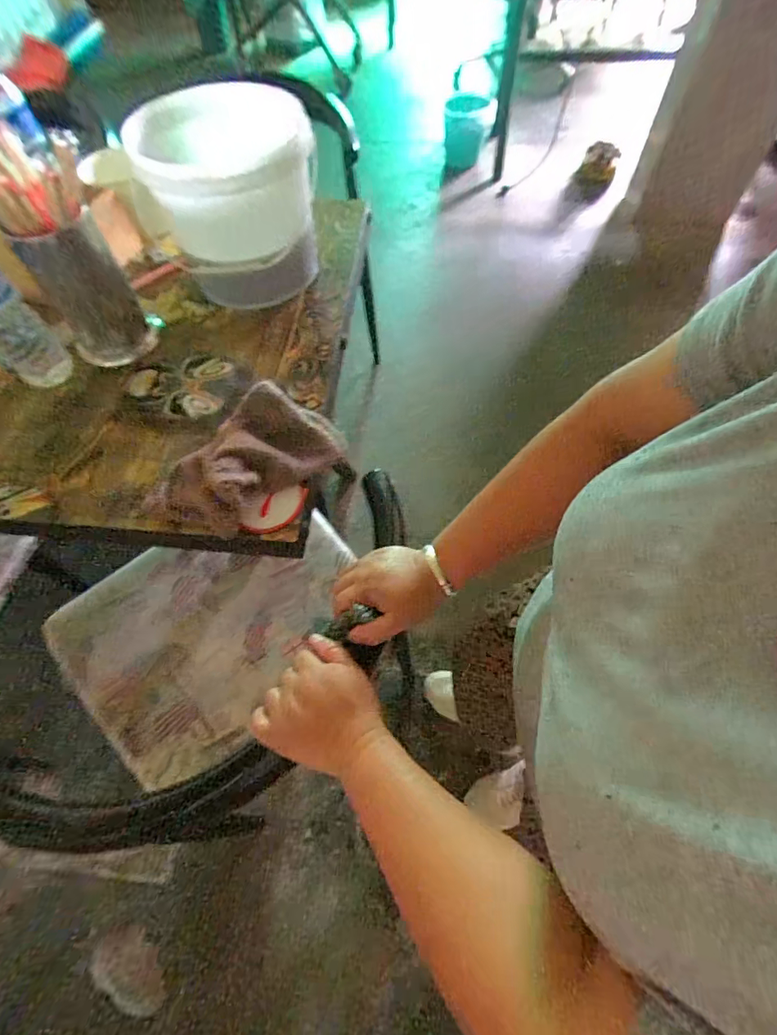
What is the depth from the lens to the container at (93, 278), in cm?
62.2
